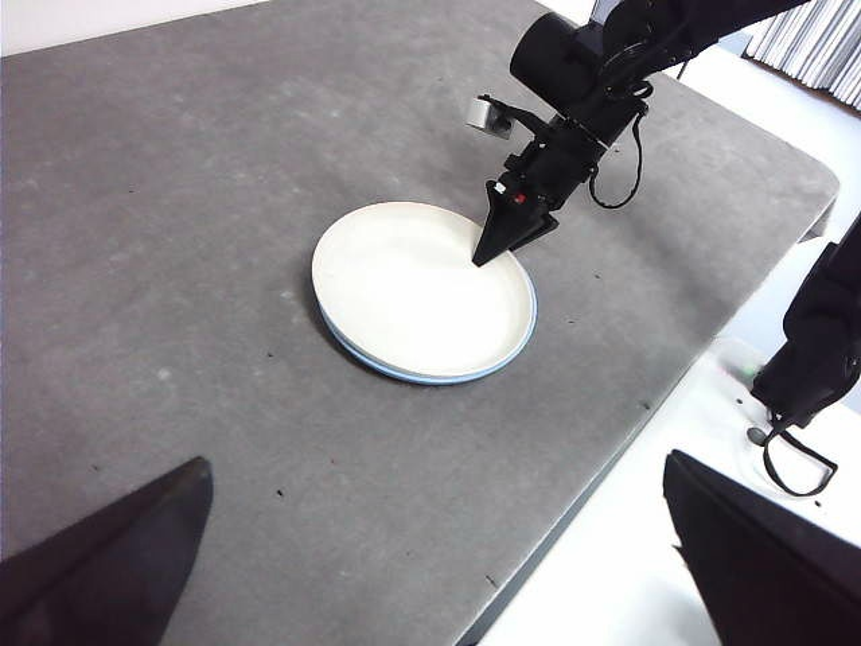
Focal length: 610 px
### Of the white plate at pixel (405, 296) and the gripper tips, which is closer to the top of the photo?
the white plate at pixel (405, 296)

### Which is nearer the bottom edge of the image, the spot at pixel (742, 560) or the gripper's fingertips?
the spot at pixel (742, 560)

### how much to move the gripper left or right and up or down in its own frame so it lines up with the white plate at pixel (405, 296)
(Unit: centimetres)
left 3.4; down 10.3

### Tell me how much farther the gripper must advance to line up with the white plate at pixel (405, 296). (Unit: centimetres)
43.2

